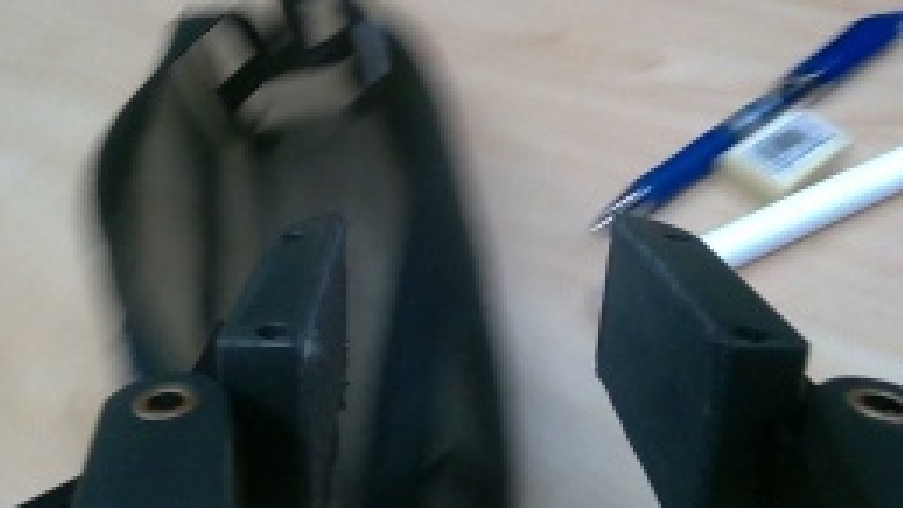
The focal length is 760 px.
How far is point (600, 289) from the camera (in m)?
0.230
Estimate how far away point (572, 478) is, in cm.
19.6
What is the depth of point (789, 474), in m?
0.072
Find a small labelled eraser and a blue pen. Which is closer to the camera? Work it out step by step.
Small labelled eraser: at (792, 148), depth: about 23.4 cm
Blue pen: at (869, 36), depth: about 26.5 cm
Compare the depths: 23.4 < 26.5
Closer to the camera: small labelled eraser
